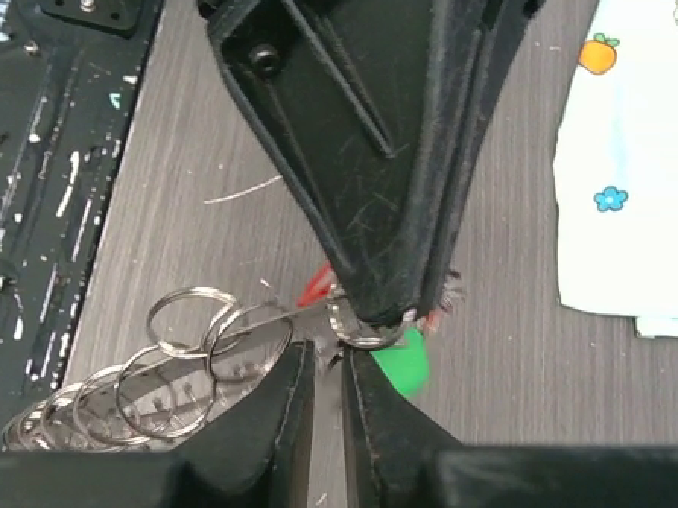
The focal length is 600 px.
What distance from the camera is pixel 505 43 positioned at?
141 millimetres

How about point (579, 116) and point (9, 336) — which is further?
point (579, 116)

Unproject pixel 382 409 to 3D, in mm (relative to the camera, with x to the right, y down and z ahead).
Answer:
(7, 26, 98)

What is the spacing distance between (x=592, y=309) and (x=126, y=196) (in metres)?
0.361

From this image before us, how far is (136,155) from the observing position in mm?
429

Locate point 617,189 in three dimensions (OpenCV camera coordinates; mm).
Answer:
(233, -54, 501)

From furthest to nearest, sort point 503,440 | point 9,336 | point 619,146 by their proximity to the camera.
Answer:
point 619,146, point 503,440, point 9,336

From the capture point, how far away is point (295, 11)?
13.9 centimetres

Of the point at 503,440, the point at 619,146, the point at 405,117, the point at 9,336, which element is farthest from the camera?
the point at 619,146

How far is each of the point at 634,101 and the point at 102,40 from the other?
17.44 inches

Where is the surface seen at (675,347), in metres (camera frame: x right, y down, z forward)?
(0.273, 0.076, 0.478)

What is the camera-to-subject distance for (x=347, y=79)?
138 mm

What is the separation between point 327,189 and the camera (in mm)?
139

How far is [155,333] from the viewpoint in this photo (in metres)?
0.394

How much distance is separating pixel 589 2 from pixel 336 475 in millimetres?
486

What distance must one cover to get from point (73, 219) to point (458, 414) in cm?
30.0

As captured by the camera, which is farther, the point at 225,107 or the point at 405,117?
the point at 225,107

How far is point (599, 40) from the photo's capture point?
1.771ft

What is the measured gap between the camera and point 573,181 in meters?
0.501

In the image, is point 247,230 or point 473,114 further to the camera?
point 247,230

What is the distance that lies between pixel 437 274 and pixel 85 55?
1.320ft

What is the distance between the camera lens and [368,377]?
11.6 cm

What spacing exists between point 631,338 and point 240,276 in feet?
1.020
